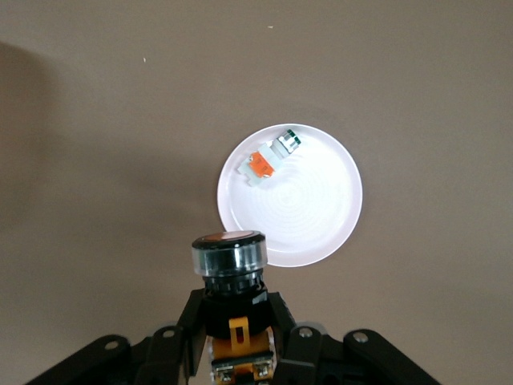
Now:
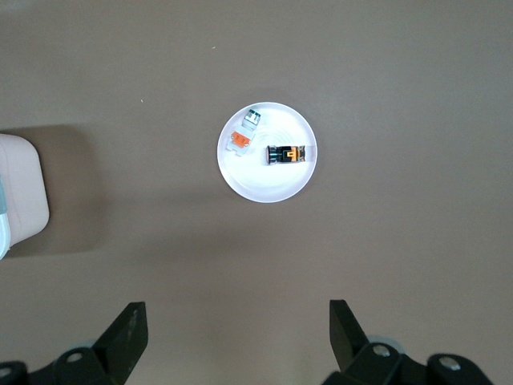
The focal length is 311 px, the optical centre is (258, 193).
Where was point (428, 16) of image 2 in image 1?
out of view
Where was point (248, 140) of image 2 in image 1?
[271, 171]
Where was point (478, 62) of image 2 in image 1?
out of view
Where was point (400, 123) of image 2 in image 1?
[475, 221]
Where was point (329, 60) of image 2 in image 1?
[416, 105]
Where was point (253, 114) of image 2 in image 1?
[292, 137]
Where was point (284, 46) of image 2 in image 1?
[365, 63]
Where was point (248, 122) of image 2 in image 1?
[281, 146]
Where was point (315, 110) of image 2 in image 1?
[373, 163]
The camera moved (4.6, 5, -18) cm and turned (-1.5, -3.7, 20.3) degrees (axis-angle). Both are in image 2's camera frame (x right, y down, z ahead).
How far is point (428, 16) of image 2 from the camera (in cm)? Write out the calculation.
In image 1: out of view, so can't triangulate
Estimated depth ≈ 54.2 cm
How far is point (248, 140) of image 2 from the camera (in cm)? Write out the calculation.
In image 1: (271, 171)
Lens distortion: small
Without the rotation = (271, 171) rotated by (1.5, 3.7, -20.3) degrees = (281, 156)
Shift in x = 281 − 248 = 33 px
Pixels from centre = 281 − 258 = 23 px
Depth = (focal length × move right − pixels from centre × move ahead) / shift = (311 × 4.6 − 23 × (-18)) / 33 = (1430.6 − (-414)) / 33 = 1844.6 / 33 = 55.9 cm
